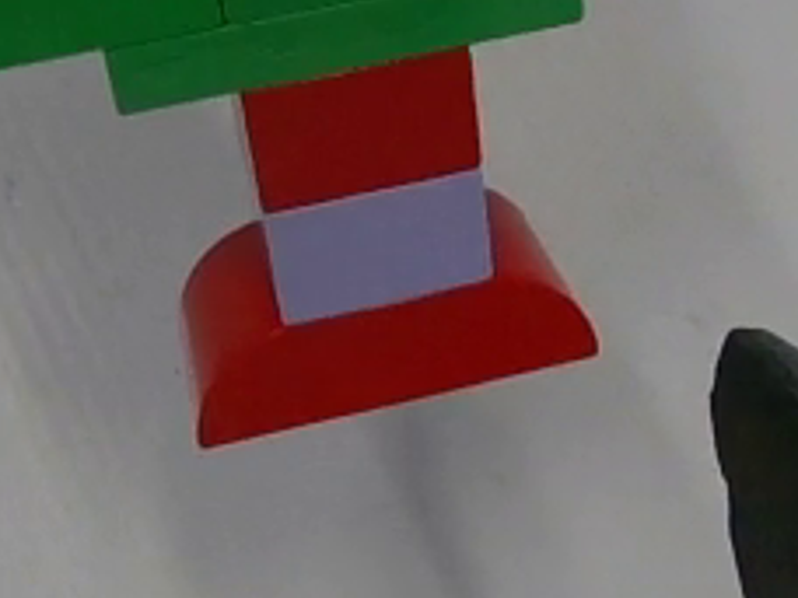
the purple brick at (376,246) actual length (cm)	3.0
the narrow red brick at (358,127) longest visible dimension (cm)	3.0
